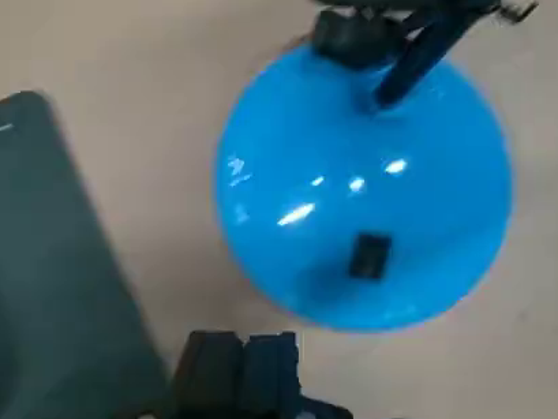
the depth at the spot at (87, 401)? About 233 mm.
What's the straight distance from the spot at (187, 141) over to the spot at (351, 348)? About 122 mm.
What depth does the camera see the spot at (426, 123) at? About 245 mm.
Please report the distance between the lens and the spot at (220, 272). About 242 mm.
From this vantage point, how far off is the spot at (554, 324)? About 250 mm.
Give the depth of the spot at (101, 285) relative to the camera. About 238 mm.
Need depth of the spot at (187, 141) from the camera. About 247 mm.
